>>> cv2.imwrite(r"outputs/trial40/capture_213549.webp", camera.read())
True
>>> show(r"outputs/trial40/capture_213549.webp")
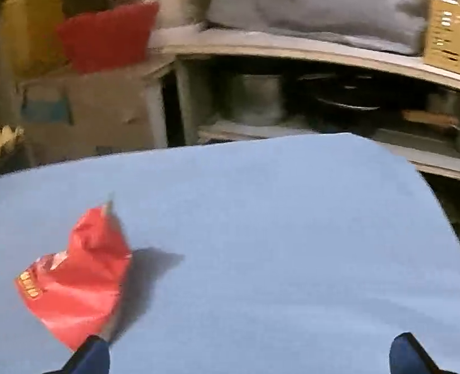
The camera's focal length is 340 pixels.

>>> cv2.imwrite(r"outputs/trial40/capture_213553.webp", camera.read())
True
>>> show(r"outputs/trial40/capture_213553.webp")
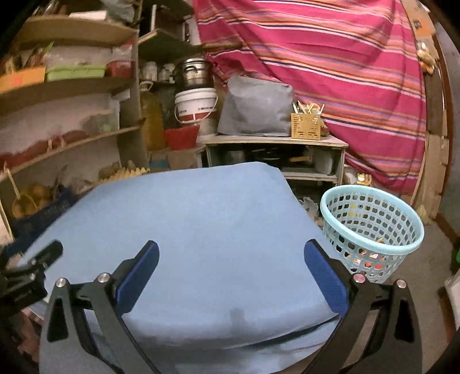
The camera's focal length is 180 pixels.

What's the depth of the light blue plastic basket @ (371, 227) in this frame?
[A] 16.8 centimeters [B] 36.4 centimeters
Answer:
[B]
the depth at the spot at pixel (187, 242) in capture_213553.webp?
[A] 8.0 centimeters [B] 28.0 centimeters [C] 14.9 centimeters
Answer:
[B]
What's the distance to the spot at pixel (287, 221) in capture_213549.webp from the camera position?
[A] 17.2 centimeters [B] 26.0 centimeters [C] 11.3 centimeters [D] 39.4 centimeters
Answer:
[B]
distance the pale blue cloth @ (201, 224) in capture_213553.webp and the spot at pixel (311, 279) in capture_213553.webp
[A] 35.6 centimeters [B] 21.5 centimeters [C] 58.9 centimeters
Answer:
[B]
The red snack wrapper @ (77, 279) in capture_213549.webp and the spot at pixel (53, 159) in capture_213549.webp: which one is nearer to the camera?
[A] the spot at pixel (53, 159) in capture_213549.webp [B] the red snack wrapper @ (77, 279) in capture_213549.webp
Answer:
[B]
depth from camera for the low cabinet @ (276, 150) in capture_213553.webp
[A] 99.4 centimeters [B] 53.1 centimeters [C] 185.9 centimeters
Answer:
[A]
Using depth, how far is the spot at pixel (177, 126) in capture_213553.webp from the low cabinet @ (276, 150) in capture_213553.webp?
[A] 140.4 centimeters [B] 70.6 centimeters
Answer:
[B]
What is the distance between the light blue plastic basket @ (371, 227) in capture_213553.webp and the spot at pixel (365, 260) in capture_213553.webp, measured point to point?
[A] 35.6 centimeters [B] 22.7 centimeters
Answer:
[B]
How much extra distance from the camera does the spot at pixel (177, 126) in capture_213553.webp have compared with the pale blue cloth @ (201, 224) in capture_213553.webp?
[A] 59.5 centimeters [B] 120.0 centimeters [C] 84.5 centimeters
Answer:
[C]
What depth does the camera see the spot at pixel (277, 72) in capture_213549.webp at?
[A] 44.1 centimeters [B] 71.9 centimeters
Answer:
[B]
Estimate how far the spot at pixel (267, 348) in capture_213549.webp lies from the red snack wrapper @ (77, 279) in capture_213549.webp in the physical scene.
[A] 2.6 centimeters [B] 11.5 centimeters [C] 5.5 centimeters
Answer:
[B]
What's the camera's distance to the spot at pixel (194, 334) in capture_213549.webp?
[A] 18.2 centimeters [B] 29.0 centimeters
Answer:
[A]
